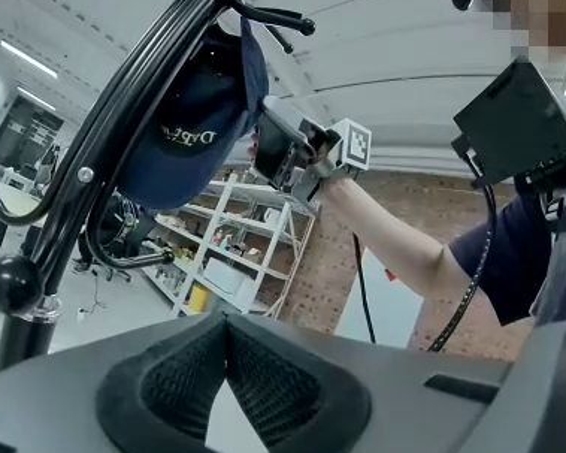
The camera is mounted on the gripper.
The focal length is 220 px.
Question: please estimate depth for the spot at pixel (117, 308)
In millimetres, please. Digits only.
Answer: 1857

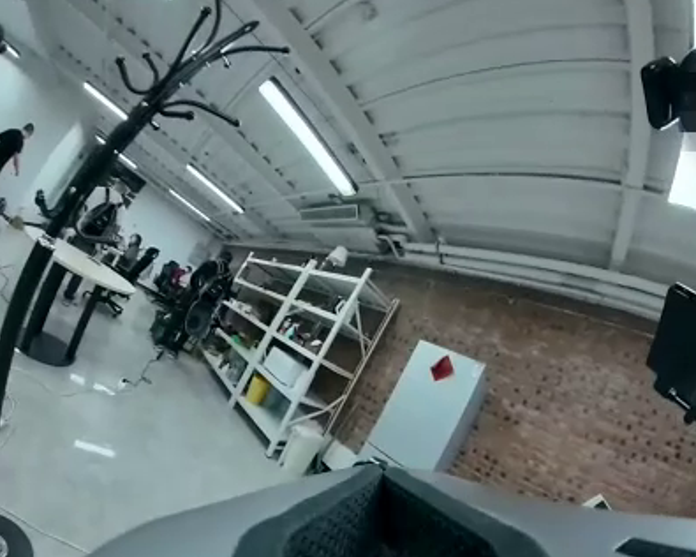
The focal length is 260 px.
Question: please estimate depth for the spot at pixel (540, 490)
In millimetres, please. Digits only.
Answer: 1222

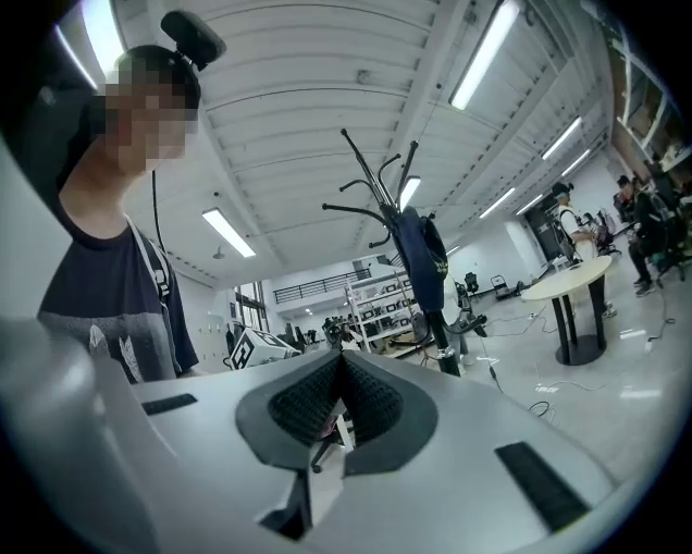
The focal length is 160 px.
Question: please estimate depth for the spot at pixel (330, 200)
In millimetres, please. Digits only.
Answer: 2385

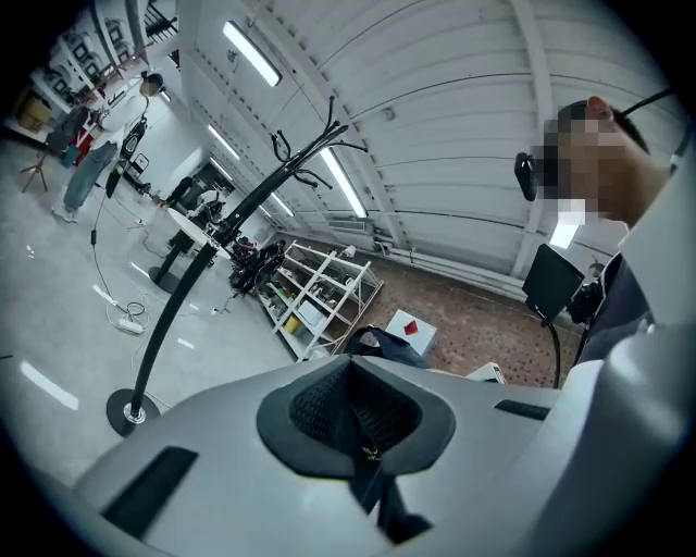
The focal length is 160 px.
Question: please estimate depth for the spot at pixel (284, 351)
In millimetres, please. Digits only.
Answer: 2432

